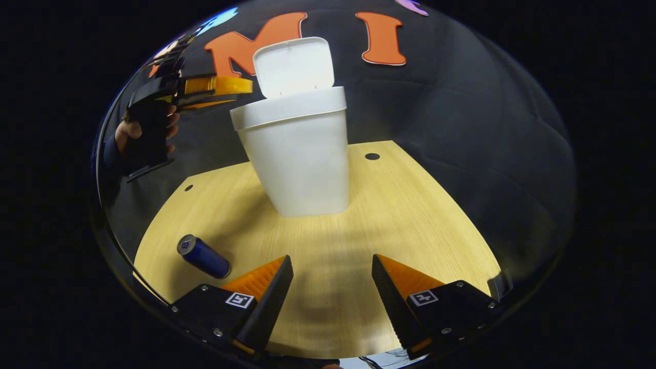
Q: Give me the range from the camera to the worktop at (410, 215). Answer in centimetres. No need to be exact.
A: I'd say 31 cm.
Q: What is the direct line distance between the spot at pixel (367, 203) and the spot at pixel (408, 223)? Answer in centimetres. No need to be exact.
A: Around 11 cm.
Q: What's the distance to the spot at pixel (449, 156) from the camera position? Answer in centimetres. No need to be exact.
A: About 50 cm from the camera.
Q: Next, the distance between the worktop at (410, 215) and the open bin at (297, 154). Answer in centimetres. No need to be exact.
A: 26 cm
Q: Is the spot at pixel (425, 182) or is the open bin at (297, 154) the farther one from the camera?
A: It's the spot at pixel (425, 182).
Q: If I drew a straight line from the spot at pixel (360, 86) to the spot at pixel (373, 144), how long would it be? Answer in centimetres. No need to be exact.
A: About 26 cm apart.
